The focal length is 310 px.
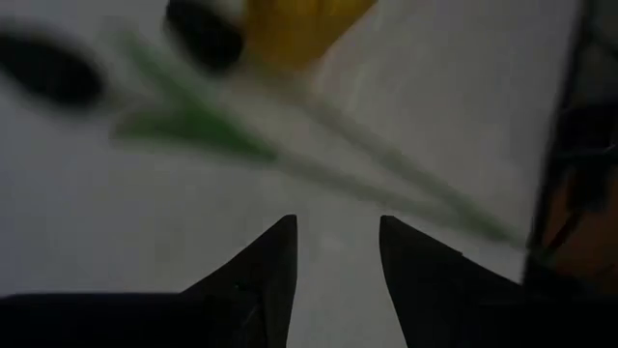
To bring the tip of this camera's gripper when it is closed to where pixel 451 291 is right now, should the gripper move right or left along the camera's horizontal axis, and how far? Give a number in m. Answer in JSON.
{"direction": "right", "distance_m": 0.018}

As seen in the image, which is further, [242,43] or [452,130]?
[452,130]

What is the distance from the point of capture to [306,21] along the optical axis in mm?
148

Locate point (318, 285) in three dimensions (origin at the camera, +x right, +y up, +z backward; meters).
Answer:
(0.005, -0.071, -0.207)

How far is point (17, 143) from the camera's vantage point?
16.8 cm

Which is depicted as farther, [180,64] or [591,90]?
[591,90]

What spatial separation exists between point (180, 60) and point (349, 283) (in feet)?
0.592

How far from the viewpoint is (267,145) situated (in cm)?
20.3

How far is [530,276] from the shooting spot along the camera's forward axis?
0.825 ft

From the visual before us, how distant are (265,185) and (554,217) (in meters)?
0.235

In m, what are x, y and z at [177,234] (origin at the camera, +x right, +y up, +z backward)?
(-0.080, -0.034, -0.186)

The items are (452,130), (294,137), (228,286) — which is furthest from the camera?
(452,130)

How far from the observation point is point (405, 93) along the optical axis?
0.231 m

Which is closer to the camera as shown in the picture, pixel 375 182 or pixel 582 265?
pixel 375 182

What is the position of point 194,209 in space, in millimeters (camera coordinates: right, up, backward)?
(-71, -19, -189)

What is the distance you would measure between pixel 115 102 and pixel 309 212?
5.28 inches

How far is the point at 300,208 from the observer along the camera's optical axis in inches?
8.12

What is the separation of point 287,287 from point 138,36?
182 mm

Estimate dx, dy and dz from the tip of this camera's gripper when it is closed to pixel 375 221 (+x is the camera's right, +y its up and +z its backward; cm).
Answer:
(3.5, -1.2, -10.9)

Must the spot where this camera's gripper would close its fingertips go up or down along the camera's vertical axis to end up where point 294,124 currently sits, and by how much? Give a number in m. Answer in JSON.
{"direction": "up", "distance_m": 0.054}

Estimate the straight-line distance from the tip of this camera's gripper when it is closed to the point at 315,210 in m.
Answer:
0.099

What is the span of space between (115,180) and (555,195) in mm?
320

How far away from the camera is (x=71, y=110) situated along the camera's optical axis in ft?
0.564

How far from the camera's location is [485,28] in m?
0.255

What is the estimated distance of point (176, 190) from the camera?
7.38 inches

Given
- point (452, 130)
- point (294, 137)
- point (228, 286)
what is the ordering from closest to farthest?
1. point (228, 286)
2. point (294, 137)
3. point (452, 130)

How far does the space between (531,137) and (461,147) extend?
0.073m
